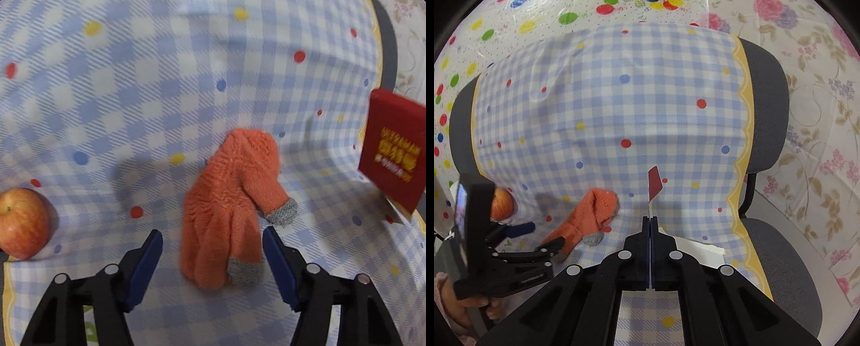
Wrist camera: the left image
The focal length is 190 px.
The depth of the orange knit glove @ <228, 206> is 15 cm.
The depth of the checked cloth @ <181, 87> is 13 cm.
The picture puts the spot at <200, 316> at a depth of 10 cm.
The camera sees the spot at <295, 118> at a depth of 20 cm.
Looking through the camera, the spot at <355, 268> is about 12 cm away.
